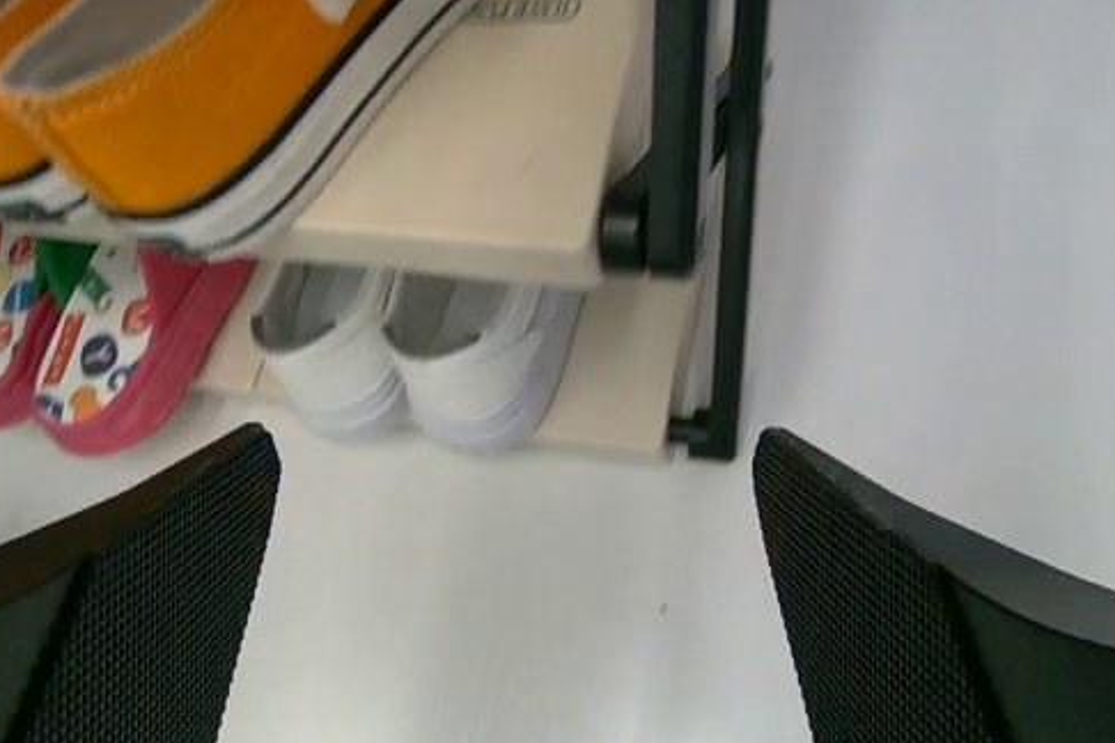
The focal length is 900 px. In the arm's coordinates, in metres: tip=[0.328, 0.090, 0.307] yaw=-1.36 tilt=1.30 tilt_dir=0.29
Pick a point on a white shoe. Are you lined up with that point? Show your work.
White shoe: at (480, 349)
Going straight down, the gripper lands at: (702, 622)
Gap right in the picture ≈ -0.074 m
Gap up in the picture ≈ 0.101 m
Picture right, in the arm's axes = (cos(yaw), sin(yaw)) = (cos(-1.36), sin(-1.36)) = (0.209, -0.978)
Picture up, in the arm's axes = (-sin(yaw), cos(yaw)) = (0.978, 0.209)
Move = gap right · picture right + gap up · picture up = -0.074 · (0.209, -0.978) + 0.101 · (0.978, 0.209) = (0.083, 0.093) m
Goal = tip + move = (0.328, 0.090) + (0.083, 0.093) = (0.411, 0.183) m
Distance to move = √(0.083² + 0.093²) = 0.125 m
Lined up (within 0.02 m)? 0.125 ≥ 0.02, so no
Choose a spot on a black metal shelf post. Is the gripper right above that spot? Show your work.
Black metal shelf post: at (703, 120)
Going straight down, the gripper lands at: (702, 622)
Gap right in the picture ≈ 0.033 m
Gap up in the picture ≈ 0.101 m
Picture right, in the arm's axes = (cos(yaw), sin(yaw)) = (cos(-1.36), sin(-1.36)) = (0.209, -0.978)
Picture up, in the arm's axes = (-sin(yaw), cos(yaw)) = (0.978, 0.209)
Move = gap right · picture right + gap up · picture up = 0.033 · (0.209, -0.978) + 0.101 · (0.978, 0.209) = (0.106, -0.011) m
Goal = tip + move = (0.328, 0.090) + (0.106, -0.011) = (0.434, 0.079) m
Distance to move = √(0.106² + (-0.011)²) = 0.107 m
Lined up (within 0.02 m)? 0.107 ≥ 0.02, so no
